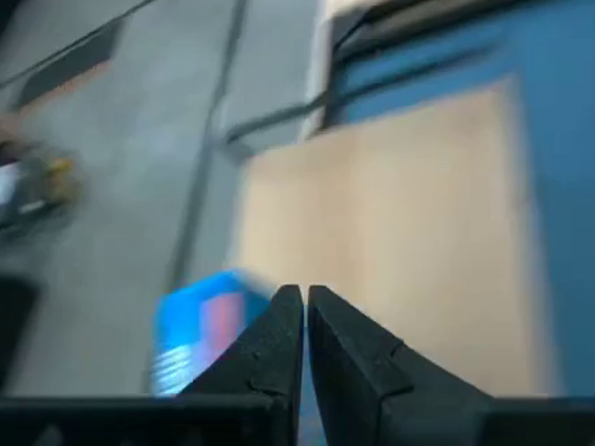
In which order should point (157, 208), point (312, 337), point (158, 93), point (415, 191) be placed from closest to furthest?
point (312, 337)
point (415, 191)
point (157, 208)
point (158, 93)

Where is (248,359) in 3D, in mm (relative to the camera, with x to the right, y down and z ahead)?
(-8, 21, 68)

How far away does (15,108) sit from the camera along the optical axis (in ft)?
11.582

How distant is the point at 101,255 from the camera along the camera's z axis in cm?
209.4

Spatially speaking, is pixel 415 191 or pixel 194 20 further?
pixel 194 20

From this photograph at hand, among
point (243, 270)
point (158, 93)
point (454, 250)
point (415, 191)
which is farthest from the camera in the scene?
point (158, 93)

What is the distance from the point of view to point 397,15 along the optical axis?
1.750 ft

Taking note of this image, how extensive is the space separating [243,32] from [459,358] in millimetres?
2297

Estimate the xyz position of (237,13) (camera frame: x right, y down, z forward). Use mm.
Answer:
(-317, -1104, 2342)

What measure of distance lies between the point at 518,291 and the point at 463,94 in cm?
12.8

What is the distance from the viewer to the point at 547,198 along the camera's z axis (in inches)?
14.96

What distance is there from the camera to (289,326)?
81 millimetres

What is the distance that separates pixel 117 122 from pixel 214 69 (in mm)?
716

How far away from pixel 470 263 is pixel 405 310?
0.138 ft

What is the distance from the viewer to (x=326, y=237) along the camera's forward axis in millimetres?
295

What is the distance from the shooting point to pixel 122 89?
2673mm

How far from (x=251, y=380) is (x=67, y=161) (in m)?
2.981

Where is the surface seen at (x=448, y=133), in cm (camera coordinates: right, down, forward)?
(9.1, -5.4, 28.0)

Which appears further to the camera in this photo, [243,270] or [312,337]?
[243,270]

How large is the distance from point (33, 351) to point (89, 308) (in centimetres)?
40.6

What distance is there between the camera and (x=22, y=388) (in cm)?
198.6

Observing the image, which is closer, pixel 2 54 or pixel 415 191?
pixel 415 191

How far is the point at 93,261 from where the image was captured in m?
2.110
